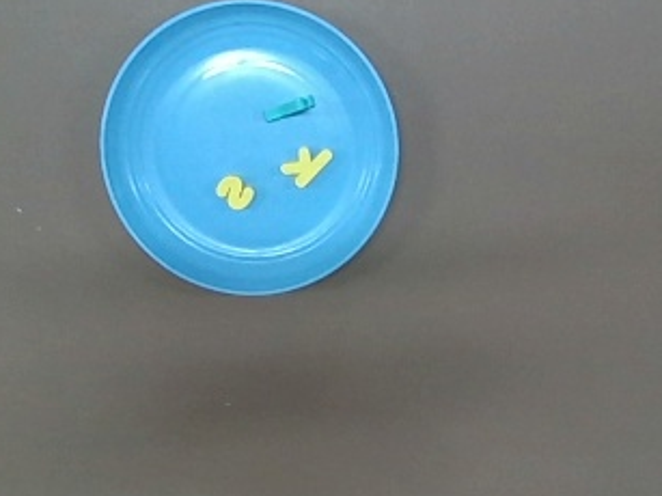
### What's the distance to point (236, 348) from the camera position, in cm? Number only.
61.1

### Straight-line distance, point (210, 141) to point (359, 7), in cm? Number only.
13.5

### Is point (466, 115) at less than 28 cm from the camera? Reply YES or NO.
NO

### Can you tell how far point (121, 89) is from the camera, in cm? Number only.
55.1

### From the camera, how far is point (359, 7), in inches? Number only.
22.1

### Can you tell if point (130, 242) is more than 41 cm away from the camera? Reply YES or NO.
YES

